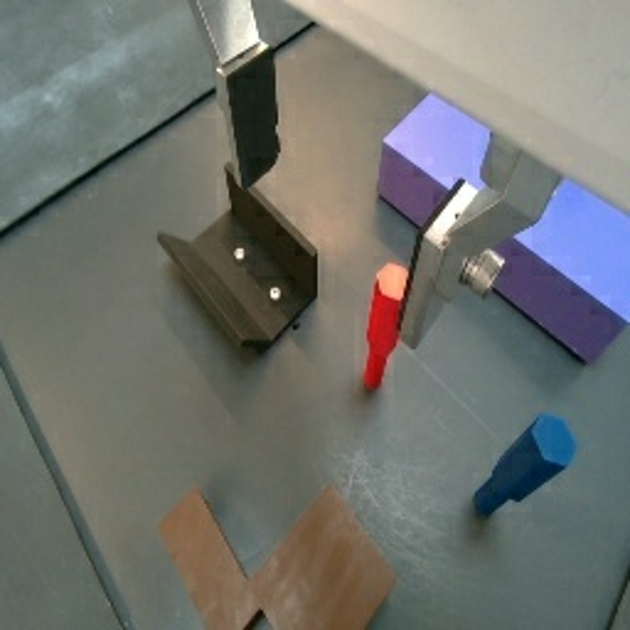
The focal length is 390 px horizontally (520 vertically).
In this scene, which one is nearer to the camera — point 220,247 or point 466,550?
point 466,550

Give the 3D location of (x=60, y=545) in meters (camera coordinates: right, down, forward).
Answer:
(-0.166, 0.116, 0.255)

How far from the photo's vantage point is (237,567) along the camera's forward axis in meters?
0.237

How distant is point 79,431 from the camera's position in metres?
0.305

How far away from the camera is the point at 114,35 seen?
43.3 centimetres

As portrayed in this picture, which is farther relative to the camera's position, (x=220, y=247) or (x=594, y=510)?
(x=220, y=247)

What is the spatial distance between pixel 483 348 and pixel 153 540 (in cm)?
29.0

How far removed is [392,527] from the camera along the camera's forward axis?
0.901 feet

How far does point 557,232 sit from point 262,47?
0.938 feet

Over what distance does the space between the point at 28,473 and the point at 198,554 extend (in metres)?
0.140

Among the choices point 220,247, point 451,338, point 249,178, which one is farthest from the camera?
point 220,247

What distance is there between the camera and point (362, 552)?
24.0 centimetres

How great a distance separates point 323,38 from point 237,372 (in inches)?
16.29

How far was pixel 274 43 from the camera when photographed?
0.529m

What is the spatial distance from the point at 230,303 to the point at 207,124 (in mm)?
225

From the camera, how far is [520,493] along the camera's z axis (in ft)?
0.744

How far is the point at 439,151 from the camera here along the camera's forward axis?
36.5 cm

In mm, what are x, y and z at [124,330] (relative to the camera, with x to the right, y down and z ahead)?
(-166, 11, 345)

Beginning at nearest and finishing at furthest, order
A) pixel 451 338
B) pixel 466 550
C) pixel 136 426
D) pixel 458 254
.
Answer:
pixel 458 254 → pixel 466 550 → pixel 136 426 → pixel 451 338

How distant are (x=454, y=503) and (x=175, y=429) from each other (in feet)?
0.714

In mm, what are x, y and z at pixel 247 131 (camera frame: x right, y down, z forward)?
(-25, -58, 161)

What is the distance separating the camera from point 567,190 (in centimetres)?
34.3

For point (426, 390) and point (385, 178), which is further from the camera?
point (385, 178)
